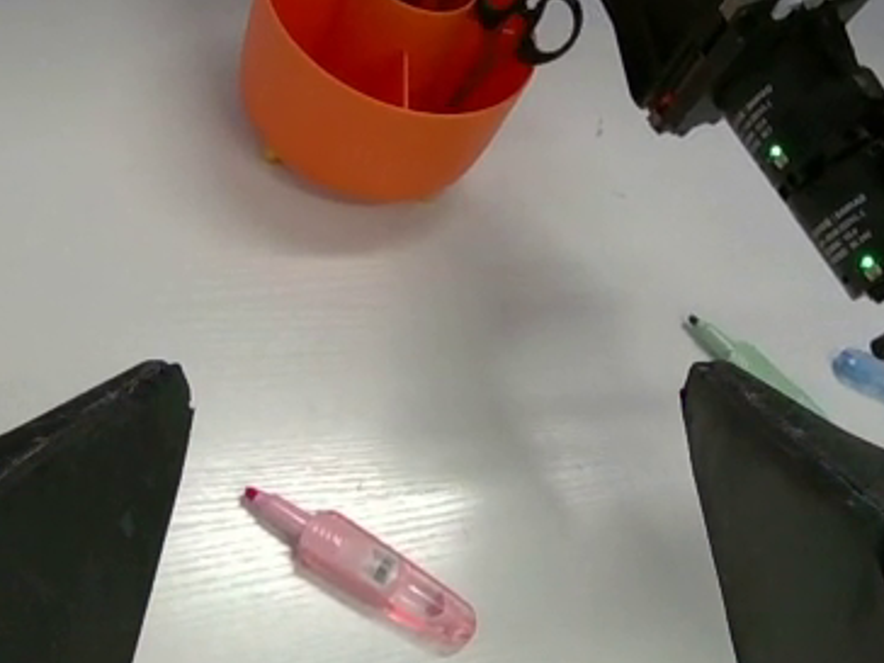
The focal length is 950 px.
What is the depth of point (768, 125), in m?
0.39
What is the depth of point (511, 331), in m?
0.52
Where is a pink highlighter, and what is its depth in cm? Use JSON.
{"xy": [367, 571], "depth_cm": 41.3}
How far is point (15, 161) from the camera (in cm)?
46.1
